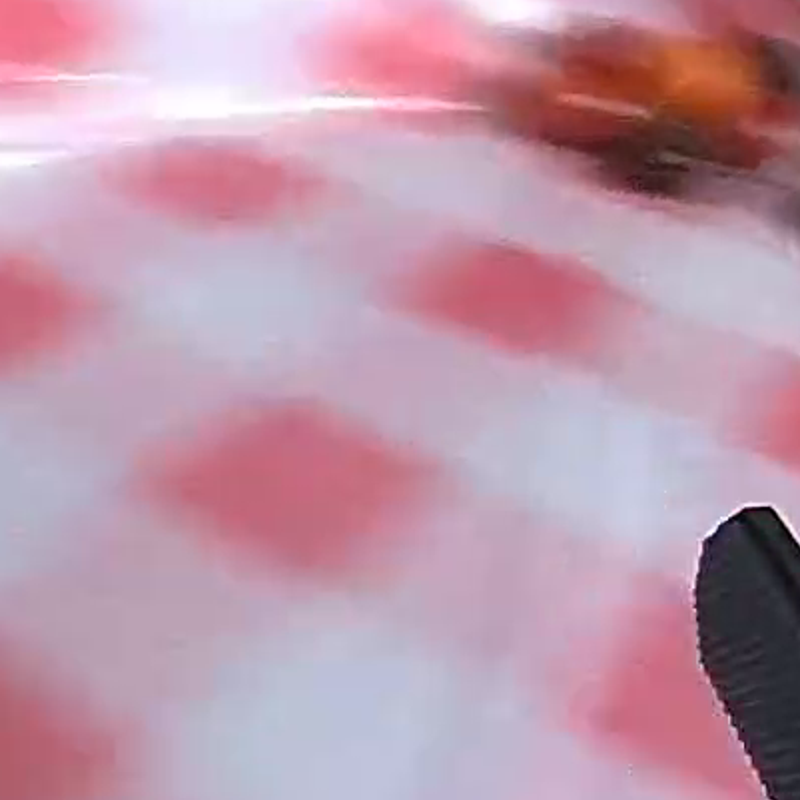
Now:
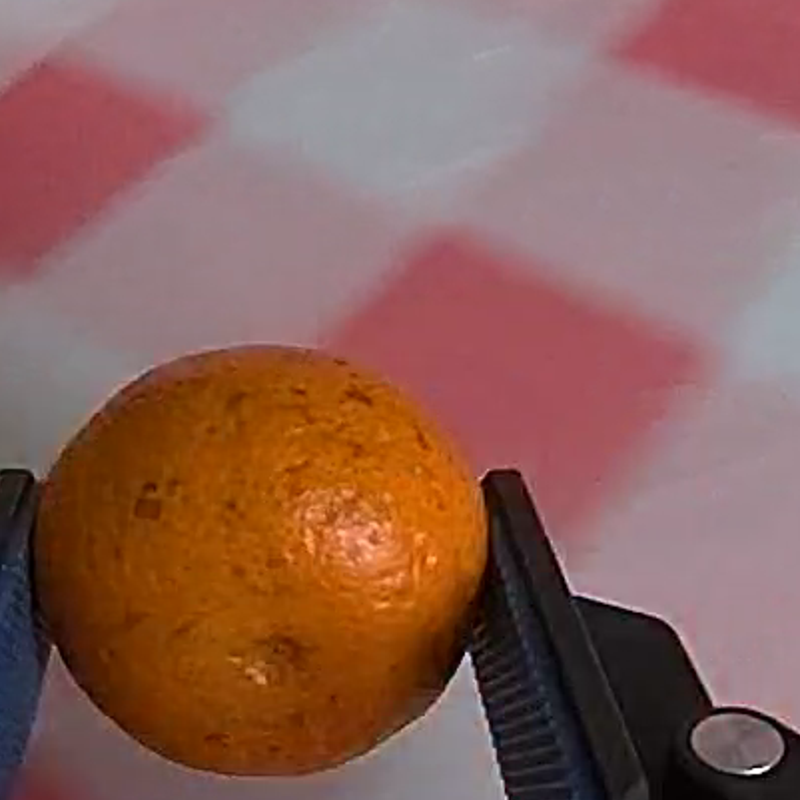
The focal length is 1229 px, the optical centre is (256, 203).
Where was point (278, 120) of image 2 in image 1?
out of view
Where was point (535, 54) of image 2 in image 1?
[78, 478]
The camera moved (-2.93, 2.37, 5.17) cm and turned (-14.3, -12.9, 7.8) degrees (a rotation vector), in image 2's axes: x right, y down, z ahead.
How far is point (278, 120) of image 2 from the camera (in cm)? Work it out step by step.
In image 1: out of view, so can't triangulate
Depth by eye ≈ 24.8 cm
